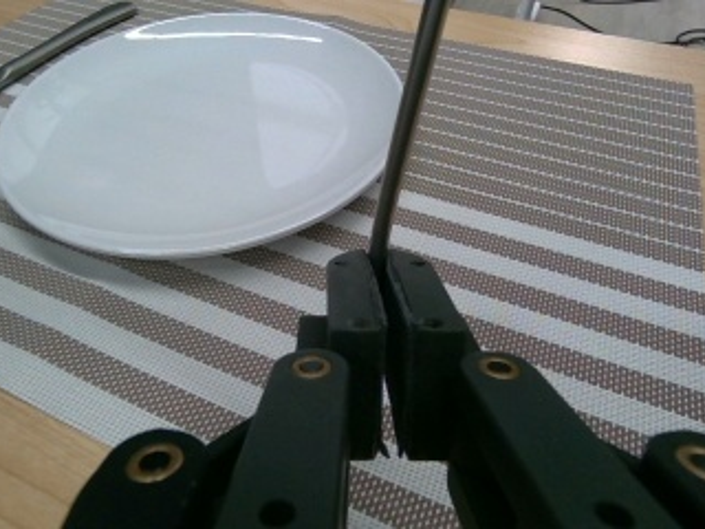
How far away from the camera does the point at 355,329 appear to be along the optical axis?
0.253 ft

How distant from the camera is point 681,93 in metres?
0.278

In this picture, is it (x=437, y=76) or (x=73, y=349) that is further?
(x=437, y=76)

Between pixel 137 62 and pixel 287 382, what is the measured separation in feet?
0.912

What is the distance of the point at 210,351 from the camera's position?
0.562 ft

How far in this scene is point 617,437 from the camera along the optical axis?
0.154 meters

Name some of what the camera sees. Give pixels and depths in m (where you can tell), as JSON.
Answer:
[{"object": "thin metal utensil", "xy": [408, 122]}, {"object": "white plate", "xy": [197, 122], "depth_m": 0.250}, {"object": "striped placemat", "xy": [573, 166], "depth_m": 0.237}]

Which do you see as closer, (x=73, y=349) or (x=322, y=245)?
(x=73, y=349)

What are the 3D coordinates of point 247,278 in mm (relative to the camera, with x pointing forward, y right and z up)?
(192, -42, -6)

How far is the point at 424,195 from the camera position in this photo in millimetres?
223

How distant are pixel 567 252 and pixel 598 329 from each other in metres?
0.037

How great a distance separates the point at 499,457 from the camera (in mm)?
58

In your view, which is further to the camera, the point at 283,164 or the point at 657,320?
the point at 283,164

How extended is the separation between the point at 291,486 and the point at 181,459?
0.048 feet

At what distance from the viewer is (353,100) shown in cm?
25.6

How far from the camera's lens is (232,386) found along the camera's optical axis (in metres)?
0.163

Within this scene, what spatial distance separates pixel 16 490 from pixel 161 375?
0.052 m

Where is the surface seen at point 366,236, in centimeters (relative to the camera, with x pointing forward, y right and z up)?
(20.6, 0.6, 1.2)
